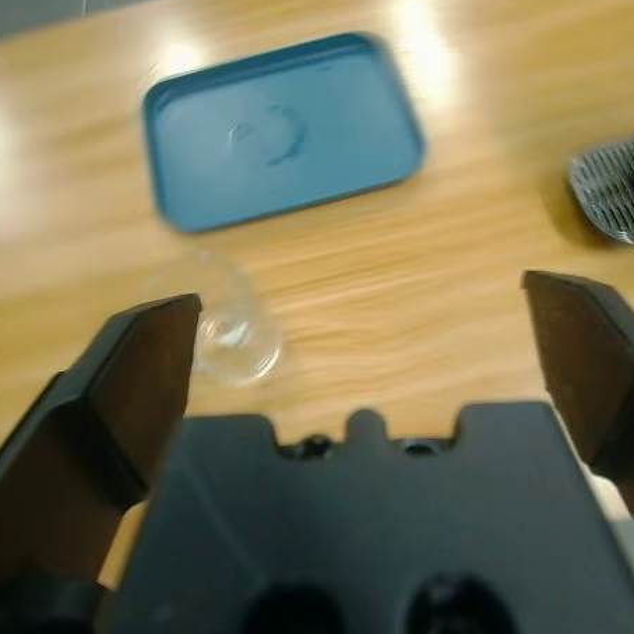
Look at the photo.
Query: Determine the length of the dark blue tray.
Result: roughly 23.8 cm
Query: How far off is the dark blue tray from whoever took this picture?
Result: roughly 37.9 cm
